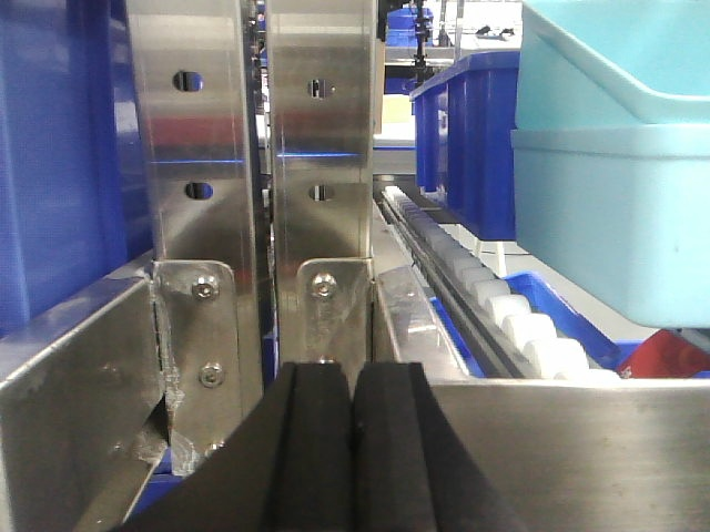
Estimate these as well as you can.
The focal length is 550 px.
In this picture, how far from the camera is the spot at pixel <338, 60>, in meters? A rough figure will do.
0.24 m
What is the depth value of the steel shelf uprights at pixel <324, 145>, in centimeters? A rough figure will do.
25 cm
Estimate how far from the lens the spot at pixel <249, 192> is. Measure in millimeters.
241 mm
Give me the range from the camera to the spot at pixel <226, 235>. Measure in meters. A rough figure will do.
0.24 m
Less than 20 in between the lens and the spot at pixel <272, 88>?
yes
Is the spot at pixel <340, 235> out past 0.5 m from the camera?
no
